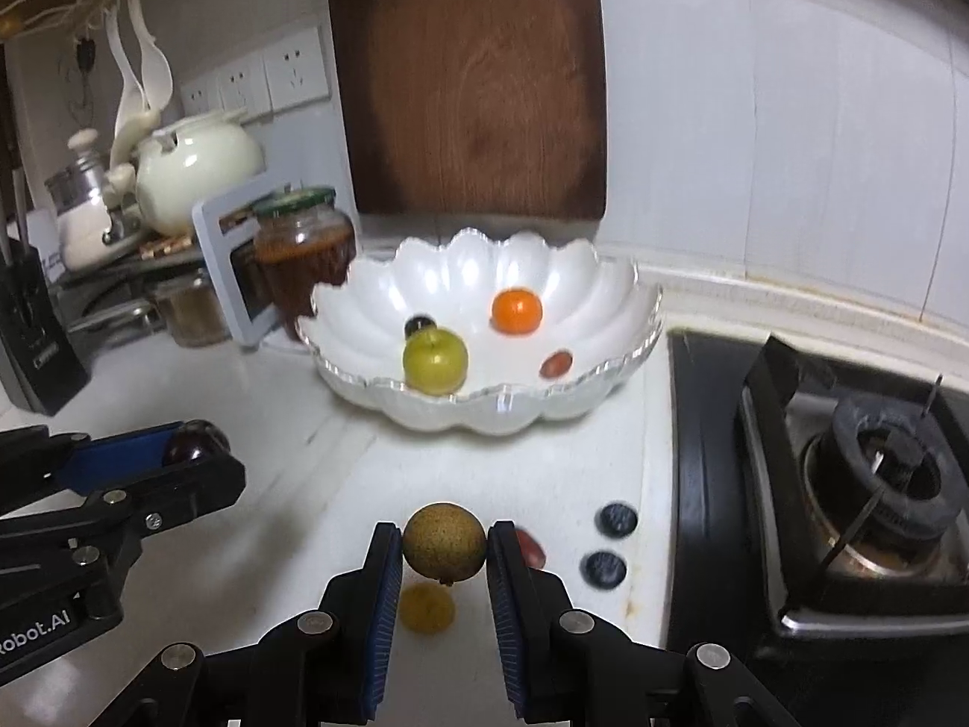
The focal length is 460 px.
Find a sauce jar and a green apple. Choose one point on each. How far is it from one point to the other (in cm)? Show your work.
Sauce jar: pixel (303, 249), depth ≈ 38.2 cm
Green apple: pixel (434, 361), depth ≈ 31.5 cm
Difference across the image ≈ 16.3 cm
Depth difference = 38.2 - 31.5 = 6.7 cm
Total distance = sqrt(difference across the image^2 + depth difference^2) = sqrt(16.3^2 + 6.7^2) = 17.6 cm
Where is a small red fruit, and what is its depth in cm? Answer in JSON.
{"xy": [555, 365], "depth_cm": 33.8}
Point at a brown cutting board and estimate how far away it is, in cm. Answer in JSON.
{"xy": [475, 63], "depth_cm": 32.8}
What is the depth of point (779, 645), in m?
0.159
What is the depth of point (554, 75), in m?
0.312
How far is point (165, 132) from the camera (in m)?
0.342
